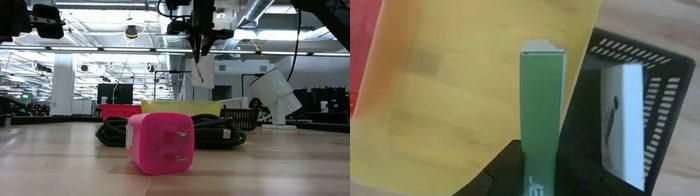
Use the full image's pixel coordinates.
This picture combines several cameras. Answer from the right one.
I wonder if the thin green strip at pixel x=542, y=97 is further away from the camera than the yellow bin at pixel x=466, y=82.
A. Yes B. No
B.
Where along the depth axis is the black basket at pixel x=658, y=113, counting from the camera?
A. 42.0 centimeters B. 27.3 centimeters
B.
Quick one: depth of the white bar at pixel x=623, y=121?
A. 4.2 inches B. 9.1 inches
B.
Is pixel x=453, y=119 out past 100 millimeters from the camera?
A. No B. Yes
B.
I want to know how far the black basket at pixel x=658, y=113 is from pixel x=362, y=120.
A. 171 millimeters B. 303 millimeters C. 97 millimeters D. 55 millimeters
B.
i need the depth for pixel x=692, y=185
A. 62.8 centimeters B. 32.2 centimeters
B.
